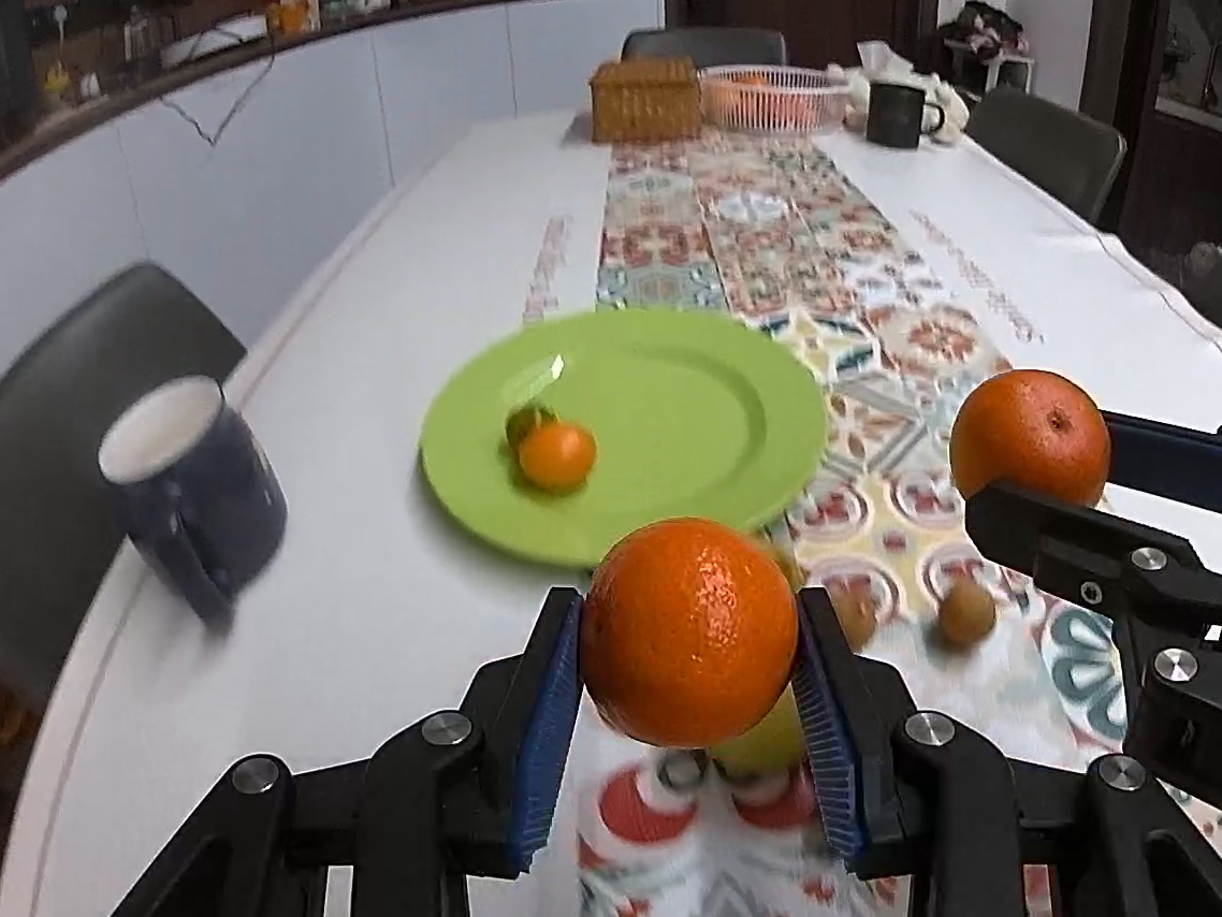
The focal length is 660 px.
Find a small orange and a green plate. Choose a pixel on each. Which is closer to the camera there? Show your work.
Small orange: pixel (559, 451), depth ≈ 31.8 cm
Green plate: pixel (702, 418), depth ≈ 37.8 cm
Compare the depths: 31.8 < 37.8
Closer: small orange
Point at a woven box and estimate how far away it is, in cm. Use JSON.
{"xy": [649, 98], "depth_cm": 85.6}
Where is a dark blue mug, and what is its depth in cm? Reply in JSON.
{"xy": [189, 476], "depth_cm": 23.8}
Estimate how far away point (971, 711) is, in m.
0.23
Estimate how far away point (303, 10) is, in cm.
126.2
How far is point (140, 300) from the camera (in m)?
0.40
